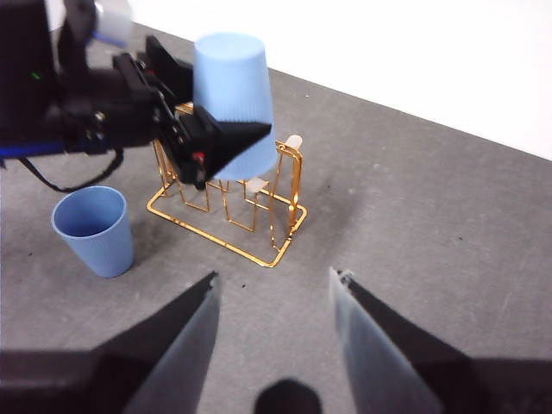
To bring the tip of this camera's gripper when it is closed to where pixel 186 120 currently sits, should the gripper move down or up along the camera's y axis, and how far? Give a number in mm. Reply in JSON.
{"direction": "up", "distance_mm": 94}

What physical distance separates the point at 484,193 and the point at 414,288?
24.9 centimetres

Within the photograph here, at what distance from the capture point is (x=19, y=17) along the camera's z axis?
0.226 meters

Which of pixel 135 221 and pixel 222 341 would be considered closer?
pixel 222 341

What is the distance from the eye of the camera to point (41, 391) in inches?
2.04

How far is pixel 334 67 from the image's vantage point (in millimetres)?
822

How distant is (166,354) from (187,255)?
0.489 meters

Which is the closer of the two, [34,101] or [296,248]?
[34,101]

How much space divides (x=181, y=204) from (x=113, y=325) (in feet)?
0.671

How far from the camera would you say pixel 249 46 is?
0.314 meters

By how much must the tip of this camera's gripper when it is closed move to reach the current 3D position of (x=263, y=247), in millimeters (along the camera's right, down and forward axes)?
(-28, 36, 437)

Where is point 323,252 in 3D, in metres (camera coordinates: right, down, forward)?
(0.061, 0.069, 0.575)

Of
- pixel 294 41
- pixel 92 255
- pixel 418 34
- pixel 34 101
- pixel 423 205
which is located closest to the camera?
pixel 34 101

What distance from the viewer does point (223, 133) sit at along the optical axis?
0.315 metres

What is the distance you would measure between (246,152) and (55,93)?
5.89 inches

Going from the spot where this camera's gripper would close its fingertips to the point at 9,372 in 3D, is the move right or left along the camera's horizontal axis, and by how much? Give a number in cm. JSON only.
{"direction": "left", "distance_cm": 3.7}

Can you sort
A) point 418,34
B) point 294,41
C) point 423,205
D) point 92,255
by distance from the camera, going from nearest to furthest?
1. point 92,255
2. point 423,205
3. point 418,34
4. point 294,41

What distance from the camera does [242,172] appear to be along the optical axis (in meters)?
0.366

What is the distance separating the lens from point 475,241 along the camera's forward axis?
0.608 metres

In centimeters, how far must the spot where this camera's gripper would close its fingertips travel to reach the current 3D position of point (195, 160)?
20.8

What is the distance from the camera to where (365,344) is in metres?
0.100

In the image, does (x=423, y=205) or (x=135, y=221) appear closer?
(x=135, y=221)

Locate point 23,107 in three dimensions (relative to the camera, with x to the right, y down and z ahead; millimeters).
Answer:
(-171, -65, 257)

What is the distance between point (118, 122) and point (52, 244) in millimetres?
344

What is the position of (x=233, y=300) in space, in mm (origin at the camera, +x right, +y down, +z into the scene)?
(-66, 125, 514)

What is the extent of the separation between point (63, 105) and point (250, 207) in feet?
1.209

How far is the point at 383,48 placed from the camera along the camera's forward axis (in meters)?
0.748
